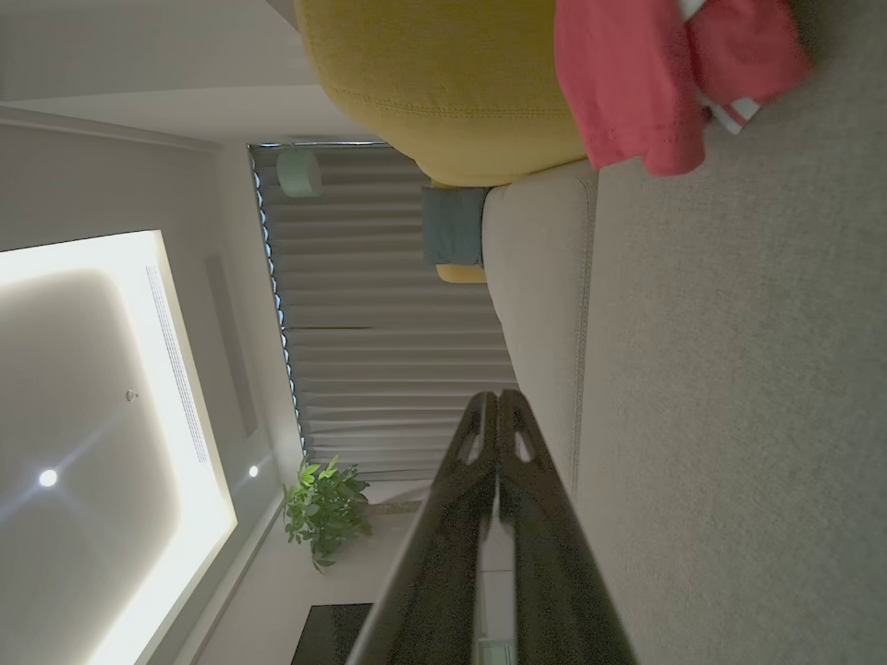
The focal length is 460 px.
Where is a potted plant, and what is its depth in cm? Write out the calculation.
Pixel: (321, 507)
Opposite edges: (298, 475), (350, 539)
Size in pixels = sqrt((350 - 298)^2 + (539 - 475)^2) = 82 px
Physical size ≈ 65.7 cm
Distance from the camera = focal length * physical size / size in pixels = 460 * 65.7 / 82 = 368.6 cm
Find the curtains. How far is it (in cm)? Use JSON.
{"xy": [382, 304], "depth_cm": 388.0}
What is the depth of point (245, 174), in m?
3.351
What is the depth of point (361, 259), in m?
3.739
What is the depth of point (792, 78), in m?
0.134
